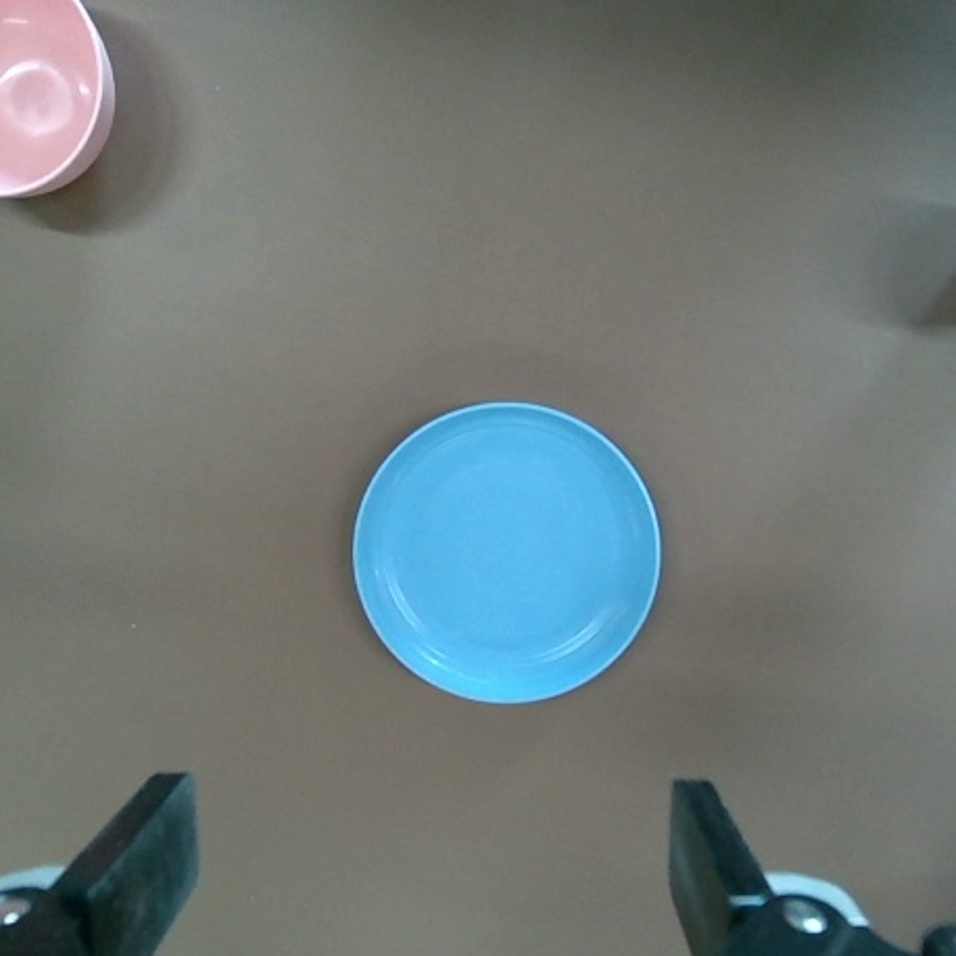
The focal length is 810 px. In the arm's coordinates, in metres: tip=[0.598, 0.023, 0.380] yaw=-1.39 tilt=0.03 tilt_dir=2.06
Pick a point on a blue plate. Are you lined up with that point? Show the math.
Blue plate: at (510, 531)
Going straight down, the gripper lands at: (488, 522)
Offset right in the image ≈ 0.015 m
Offset up in the image ≈ -0.006 m
Image right, in the arm's axes = (cos(yaw), sin(yaw)) = (cos(-1.39), sin(-1.39)) = (0.180, -0.984)
Image up, in the arm's axes = (-sin(yaw), cos(yaw)) = (0.984, 0.180)
Move = offset right × image right + offset up × image up = 0.015 × (0.180, -0.984) + (-0.006) × (0.984, 0.180) = (-0.003, -0.016) m
New position = tip + move = (0.598, 0.023) + (-0.003, -0.016) = (0.595, 0.007) m
Length of the move = √((-0.003)² + (-0.016)²) = 0.016 m
Lined up (within 0.02 m)? 0.016 < 0.02, so yes
